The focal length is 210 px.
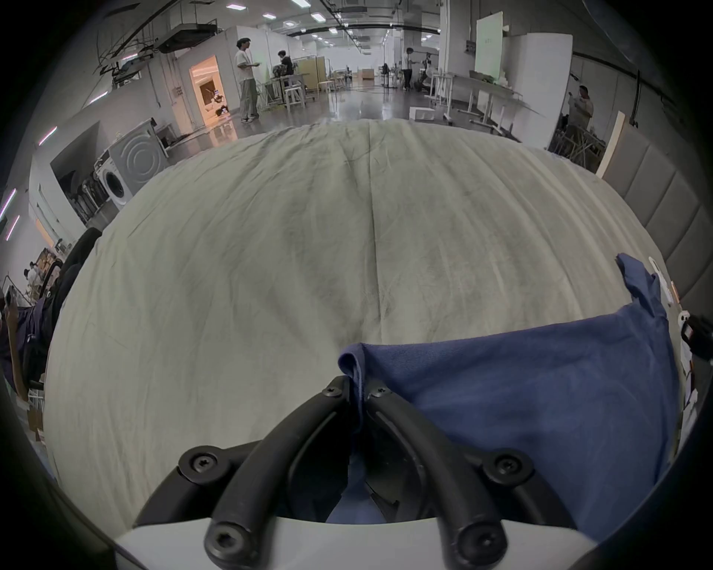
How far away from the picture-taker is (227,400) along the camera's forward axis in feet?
0.40

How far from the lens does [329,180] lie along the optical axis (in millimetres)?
271

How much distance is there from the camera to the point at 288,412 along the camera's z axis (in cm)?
11.8

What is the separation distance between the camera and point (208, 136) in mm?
3020

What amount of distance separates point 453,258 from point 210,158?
66.3cm

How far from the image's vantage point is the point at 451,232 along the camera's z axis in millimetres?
203

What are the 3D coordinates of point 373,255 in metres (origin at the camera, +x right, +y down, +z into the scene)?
(0.015, -0.028, 0.189)

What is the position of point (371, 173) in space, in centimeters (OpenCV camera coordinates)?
(2.1, -16.3, 27.7)

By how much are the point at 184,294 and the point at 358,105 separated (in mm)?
4137

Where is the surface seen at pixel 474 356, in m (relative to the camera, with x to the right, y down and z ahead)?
(0.081, 0.048, 0.126)

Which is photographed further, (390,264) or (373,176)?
(373,176)

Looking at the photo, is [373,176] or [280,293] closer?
[280,293]

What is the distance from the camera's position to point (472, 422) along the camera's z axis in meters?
0.11

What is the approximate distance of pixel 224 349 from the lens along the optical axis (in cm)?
14.4

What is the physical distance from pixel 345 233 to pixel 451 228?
0.367 ft

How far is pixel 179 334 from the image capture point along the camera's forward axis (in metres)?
0.15

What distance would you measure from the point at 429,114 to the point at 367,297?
119.18 inches

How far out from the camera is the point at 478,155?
333mm

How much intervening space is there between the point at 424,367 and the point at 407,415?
0.06m

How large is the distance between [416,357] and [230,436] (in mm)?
143

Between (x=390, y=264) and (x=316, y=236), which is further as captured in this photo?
(x=316, y=236)

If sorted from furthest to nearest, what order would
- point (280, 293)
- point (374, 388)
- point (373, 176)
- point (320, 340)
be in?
point (373, 176) → point (280, 293) → point (320, 340) → point (374, 388)

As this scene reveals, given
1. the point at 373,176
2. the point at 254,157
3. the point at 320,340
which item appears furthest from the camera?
the point at 254,157
